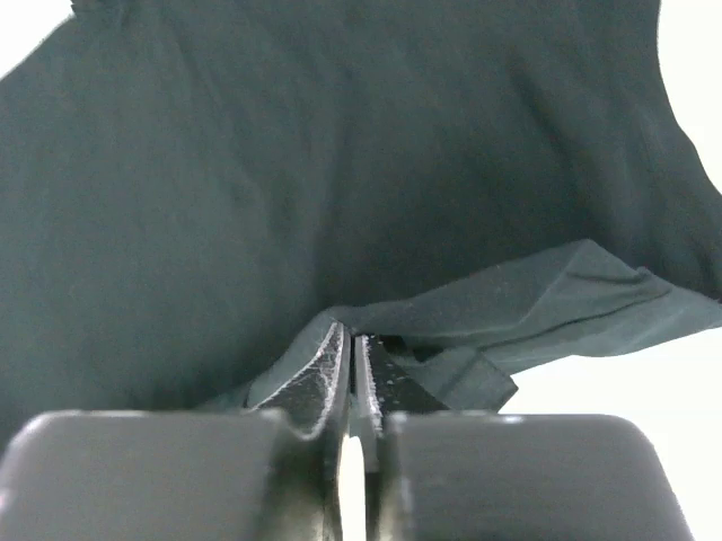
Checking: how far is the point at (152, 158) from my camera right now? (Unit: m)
That's 0.318 m.
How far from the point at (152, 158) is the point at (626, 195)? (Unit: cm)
Close to 31.4 cm.
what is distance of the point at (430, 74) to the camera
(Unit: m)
Its depth is about 0.264 m.
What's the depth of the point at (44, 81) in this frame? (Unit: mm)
I'd estimate 320 mm.
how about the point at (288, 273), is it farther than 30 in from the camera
No.
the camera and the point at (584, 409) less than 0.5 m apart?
Yes.
